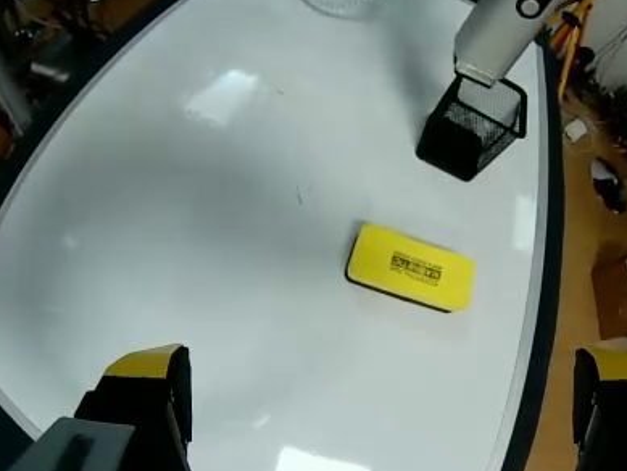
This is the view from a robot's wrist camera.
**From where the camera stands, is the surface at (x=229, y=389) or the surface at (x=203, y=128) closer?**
The surface at (x=229, y=389)

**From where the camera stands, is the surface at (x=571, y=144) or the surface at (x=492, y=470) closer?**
The surface at (x=492, y=470)

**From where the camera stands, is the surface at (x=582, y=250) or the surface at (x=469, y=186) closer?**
The surface at (x=469, y=186)

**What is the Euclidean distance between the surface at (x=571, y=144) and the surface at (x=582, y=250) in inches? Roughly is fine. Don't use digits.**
Twenty-seven inches

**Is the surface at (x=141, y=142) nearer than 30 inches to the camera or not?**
Yep

